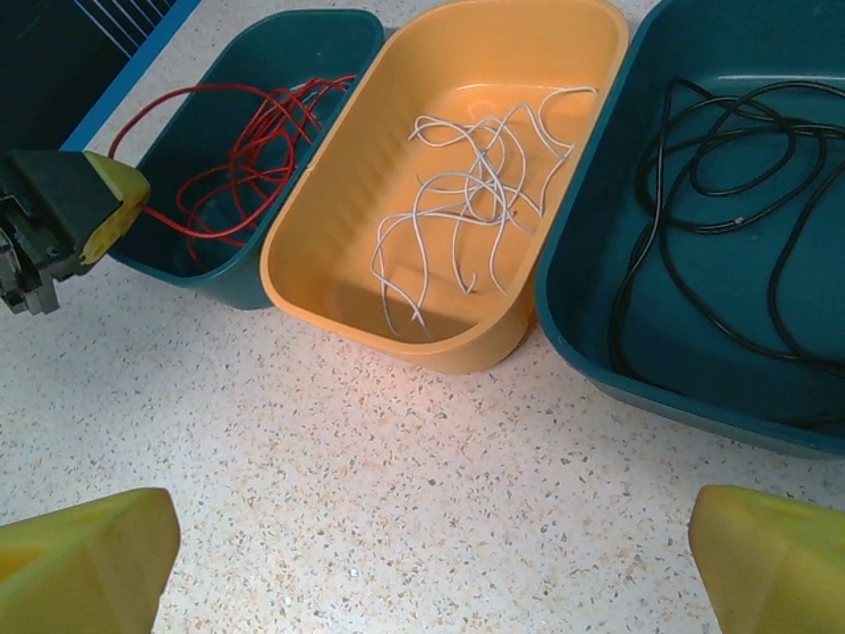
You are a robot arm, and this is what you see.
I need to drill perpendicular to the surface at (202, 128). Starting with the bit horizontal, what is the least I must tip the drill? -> Approximately 4°.
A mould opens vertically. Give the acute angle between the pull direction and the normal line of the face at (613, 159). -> Approximately 85°.
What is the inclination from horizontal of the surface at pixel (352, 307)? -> Approximately 4°.
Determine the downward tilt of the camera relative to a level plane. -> Approximately 56°.
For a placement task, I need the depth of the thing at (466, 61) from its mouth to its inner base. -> Approximately 6.3 cm.
